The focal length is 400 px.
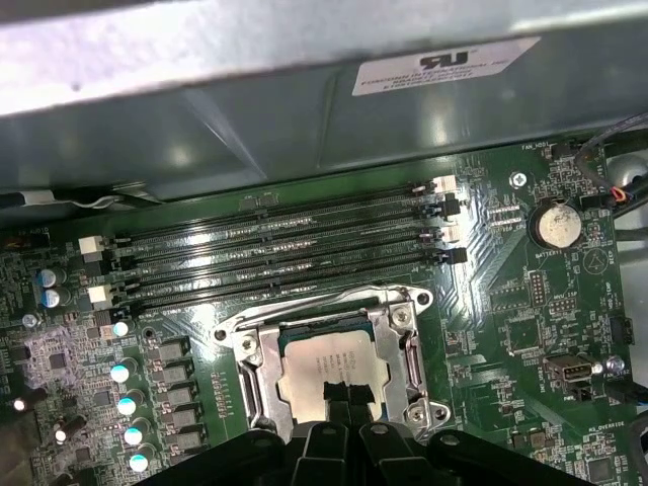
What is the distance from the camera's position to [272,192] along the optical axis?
0.181 meters

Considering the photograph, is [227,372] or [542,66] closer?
[542,66]

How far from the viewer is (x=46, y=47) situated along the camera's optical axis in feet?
0.102

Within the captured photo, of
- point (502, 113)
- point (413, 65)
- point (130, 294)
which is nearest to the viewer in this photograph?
point (413, 65)

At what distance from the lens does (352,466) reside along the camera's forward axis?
105 mm

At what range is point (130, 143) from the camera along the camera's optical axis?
103 mm

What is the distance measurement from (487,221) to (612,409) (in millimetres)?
113

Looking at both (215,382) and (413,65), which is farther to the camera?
(215,382)

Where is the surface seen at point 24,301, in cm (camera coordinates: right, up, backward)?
(-13.7, -2.4, -18.1)

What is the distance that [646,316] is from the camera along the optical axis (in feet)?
0.679

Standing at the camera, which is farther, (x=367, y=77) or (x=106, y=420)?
(x=106, y=420)

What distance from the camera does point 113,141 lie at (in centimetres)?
9.9

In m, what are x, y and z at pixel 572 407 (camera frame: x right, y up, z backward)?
(0.122, -0.078, -0.194)

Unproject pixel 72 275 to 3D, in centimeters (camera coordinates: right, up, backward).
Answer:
(-11.5, -1.3, -18.1)

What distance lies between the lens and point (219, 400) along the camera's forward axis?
0.611 feet

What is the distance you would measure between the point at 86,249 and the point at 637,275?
264 mm

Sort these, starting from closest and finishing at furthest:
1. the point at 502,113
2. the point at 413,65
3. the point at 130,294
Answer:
the point at 413,65
the point at 502,113
the point at 130,294

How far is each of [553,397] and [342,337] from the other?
10.9 centimetres

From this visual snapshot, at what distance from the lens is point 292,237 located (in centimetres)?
18.2

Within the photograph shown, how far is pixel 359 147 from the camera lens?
0.139 meters

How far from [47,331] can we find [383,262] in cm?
15.7

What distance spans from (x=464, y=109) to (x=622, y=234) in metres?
0.152

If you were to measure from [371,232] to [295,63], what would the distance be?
0.502 feet
